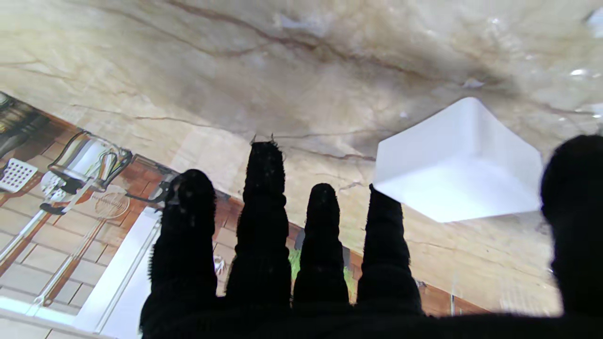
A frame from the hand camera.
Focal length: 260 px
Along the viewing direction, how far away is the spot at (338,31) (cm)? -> 10
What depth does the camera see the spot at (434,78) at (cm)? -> 11
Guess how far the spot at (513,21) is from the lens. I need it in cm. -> 8
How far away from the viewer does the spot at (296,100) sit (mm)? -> 145
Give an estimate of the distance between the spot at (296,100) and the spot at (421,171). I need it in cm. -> 8
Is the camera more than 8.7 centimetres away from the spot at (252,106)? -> Yes.
